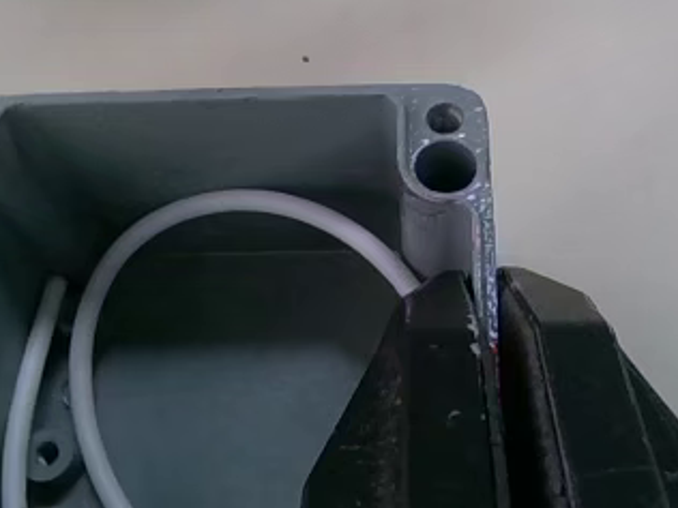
Q1. how far is the point at <172, 243> from the point at <603, 266> in real life
(Unit: inches) Number only.
A1. 2.6

Q2. What's the camera depth reading for the point at <331, 359>? (Unit: inches) Number only.
A2. 4.8

Q3. Depth to the point at <172, 243>, please. (Unit: inches) Number only.
A3. 5.1

Q4. From where this photo was taken, how far away is the point at <314, 63>? (Unit: inches) Number only.
A4. 6.3

